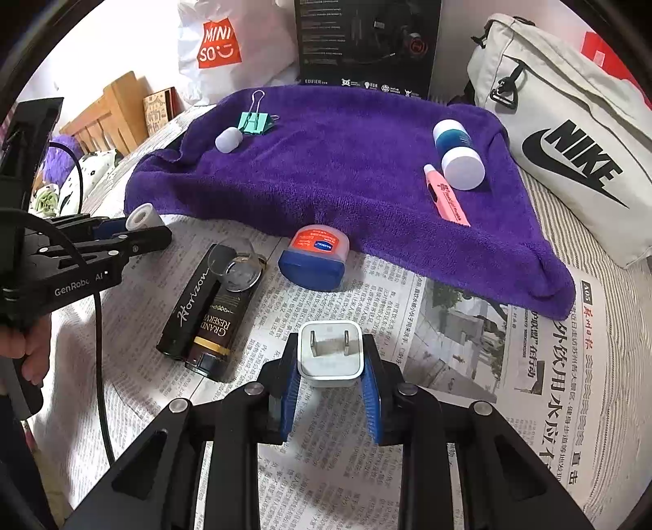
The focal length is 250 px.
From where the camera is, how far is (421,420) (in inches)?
2.36

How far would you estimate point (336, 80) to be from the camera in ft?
1.007

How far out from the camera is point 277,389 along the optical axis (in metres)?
0.074

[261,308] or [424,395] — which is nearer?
[424,395]

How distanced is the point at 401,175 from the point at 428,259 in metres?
0.092

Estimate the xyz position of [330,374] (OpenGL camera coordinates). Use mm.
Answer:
(0, -38, -95)

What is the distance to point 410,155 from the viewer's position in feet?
0.679

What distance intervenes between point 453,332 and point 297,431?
9.9 centimetres

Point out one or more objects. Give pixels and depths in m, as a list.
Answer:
- blue jar (316, 257): 0.132 m
- white charger plug (330, 353): 0.099 m

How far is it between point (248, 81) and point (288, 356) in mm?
414

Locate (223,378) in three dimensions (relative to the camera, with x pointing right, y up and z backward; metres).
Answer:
(-0.057, -0.054, -0.118)

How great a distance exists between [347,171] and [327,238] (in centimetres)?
8.6

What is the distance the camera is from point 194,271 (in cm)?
14.3

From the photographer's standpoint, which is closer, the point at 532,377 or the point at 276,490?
the point at 276,490

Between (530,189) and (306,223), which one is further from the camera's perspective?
(530,189)

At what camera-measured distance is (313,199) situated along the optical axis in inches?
5.31

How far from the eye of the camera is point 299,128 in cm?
24.0

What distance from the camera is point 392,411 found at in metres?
0.067
